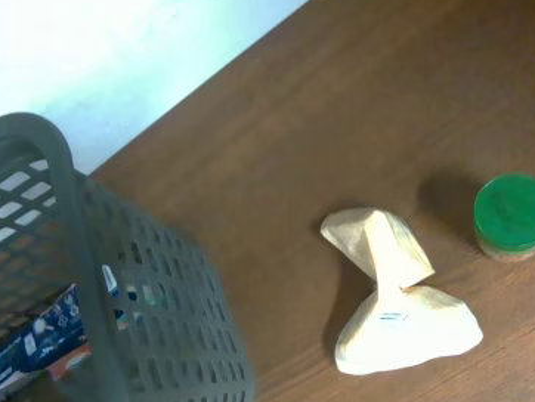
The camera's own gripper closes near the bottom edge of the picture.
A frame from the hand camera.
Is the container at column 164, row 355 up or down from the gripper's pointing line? down
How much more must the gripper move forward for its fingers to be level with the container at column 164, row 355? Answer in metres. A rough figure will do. 0.21 m
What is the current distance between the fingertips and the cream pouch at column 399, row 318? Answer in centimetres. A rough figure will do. 36 cm
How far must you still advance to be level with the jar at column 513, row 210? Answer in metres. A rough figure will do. 0.31 m
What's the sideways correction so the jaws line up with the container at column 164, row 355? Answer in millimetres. left 113 mm
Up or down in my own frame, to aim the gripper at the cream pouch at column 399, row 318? down
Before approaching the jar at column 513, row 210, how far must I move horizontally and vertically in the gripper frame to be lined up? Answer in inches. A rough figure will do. right 7 in, then down 4 in
